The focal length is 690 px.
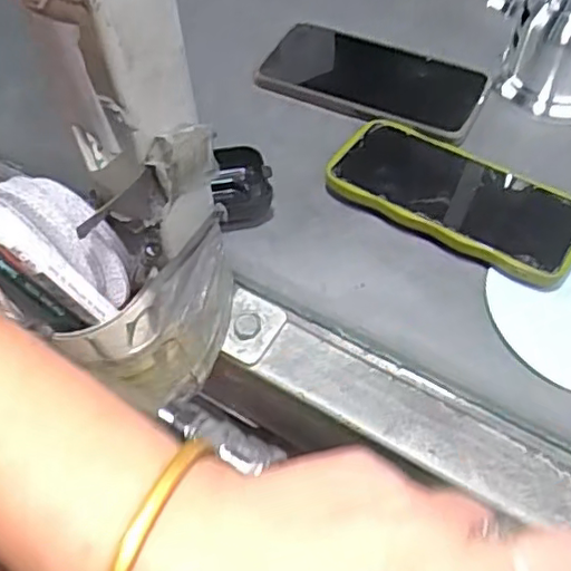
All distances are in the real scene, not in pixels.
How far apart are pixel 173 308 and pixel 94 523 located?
0.596ft

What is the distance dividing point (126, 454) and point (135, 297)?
15.1 centimetres

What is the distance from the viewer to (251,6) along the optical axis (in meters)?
0.654

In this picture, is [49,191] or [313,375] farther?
[313,375]

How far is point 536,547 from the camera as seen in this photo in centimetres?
18.5

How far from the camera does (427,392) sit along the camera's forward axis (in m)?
0.380

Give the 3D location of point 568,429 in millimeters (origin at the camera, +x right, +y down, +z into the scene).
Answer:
(150, 77, 370)

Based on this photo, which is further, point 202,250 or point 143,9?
point 202,250

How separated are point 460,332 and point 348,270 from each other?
7.6 centimetres

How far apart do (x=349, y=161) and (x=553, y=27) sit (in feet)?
0.561

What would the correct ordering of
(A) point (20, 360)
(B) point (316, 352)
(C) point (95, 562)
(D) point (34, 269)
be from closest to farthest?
(C) point (95, 562)
(A) point (20, 360)
(D) point (34, 269)
(B) point (316, 352)

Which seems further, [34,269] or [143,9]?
[34,269]

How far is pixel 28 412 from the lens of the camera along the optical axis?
18.8 centimetres

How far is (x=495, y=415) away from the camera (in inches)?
14.66

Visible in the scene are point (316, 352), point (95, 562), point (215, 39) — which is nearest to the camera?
point (95, 562)

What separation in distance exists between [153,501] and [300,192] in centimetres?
31.4

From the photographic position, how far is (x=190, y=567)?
172 millimetres

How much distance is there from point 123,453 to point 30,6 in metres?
0.161

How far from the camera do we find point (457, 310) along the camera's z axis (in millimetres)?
413

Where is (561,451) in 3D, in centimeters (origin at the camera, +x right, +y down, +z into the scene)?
(14.3, 8.6, 36.1)

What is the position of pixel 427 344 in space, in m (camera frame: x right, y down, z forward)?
(0.082, 0.034, 0.401)

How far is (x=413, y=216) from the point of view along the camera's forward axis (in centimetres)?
42.8

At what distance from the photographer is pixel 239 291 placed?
0.413 meters
